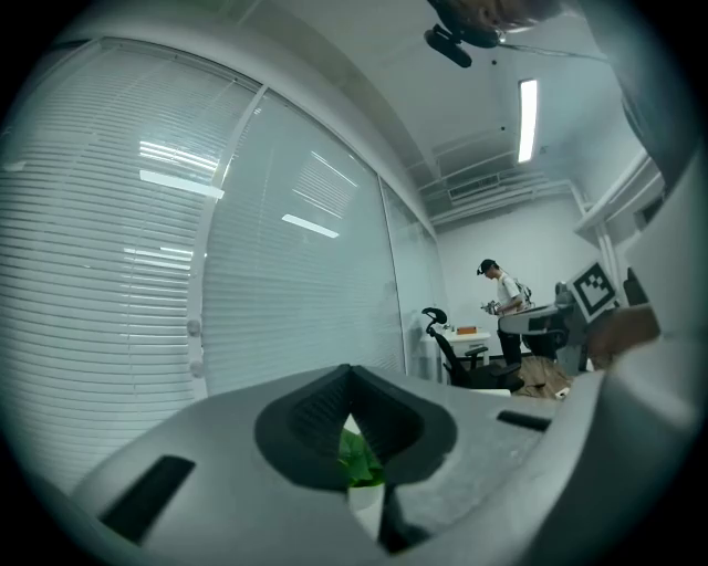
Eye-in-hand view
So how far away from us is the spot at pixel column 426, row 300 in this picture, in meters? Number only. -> 1.717
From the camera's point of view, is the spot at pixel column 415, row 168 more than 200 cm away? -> yes
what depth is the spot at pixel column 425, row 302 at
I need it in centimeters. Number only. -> 166.7
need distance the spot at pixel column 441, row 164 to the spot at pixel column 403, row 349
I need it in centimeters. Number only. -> 290.9
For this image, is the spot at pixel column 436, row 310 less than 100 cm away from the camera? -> no
